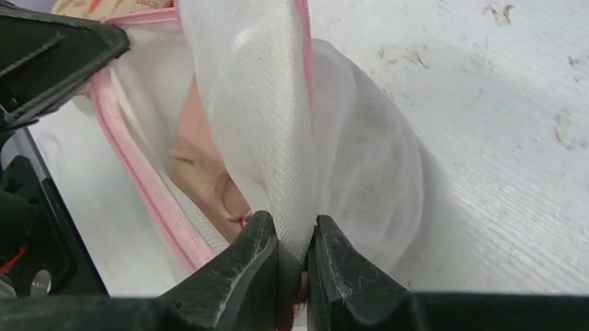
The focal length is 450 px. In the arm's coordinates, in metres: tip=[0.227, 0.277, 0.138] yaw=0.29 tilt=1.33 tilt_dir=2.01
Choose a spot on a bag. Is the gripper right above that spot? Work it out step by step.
Bag: pixel (290, 143)
Where the gripper would land: (409, 282)
Offset right in the picture ≈ 0.015 m (as if seen from straight overhead; perspective puts the point's pixel left of the landing spot)
Offset up in the picture ≈ 0.014 m
Picture right, in the arm's axes = (cos(yaw), sin(yaw)) = (cos(0.29), sin(0.29)) = (0.958, 0.286)
Picture up, in the arm's axes = (-sin(yaw), cos(yaw)) = (-0.286, 0.958)
Move = offset right × picture right + offset up × picture up = 0.015 × (0.958, 0.286) + 0.014 × (-0.286, 0.958) = (0.010, 0.018) m
Target = tip + move = (0.227, 0.277) + (0.010, 0.018) = (0.237, 0.295) m
Distance to move = √(0.010² + 0.018²) = 0.021 m
Lined up (within 0.02 m)? 0.021 ≥ 0.02, so no
